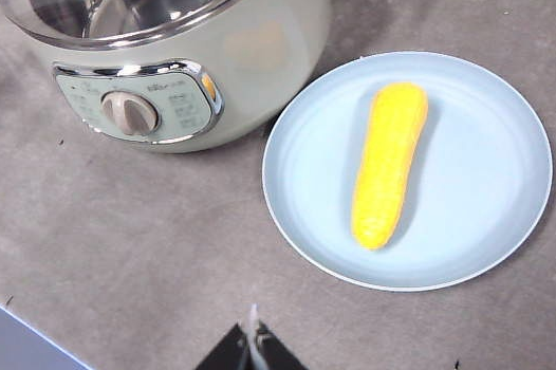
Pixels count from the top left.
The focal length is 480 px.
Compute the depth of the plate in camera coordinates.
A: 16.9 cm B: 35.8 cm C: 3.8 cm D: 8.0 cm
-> B
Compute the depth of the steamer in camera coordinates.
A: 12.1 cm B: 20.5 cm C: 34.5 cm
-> C
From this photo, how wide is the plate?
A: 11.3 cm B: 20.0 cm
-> B
